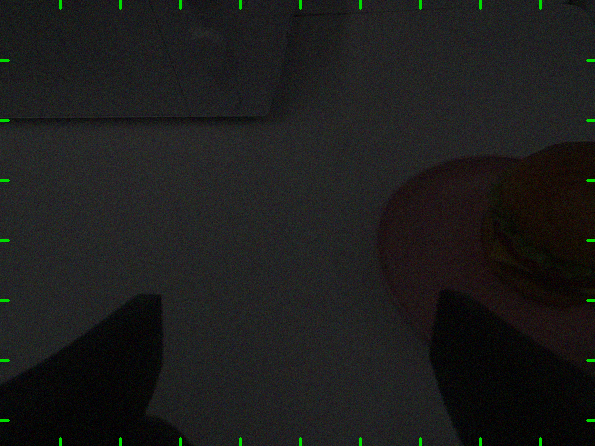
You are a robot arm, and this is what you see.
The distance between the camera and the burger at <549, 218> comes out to 31.2 cm.
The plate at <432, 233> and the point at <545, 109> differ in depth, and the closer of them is the plate at <432, 233>.
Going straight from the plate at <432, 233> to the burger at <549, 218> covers 11.5 cm.
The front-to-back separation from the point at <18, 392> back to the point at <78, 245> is 38.4 cm.
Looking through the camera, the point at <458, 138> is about 49.2 cm away.
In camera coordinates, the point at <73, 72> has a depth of 50.6 cm.
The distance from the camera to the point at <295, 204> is 45.9 cm.
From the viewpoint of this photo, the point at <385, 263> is 39.9 cm away.
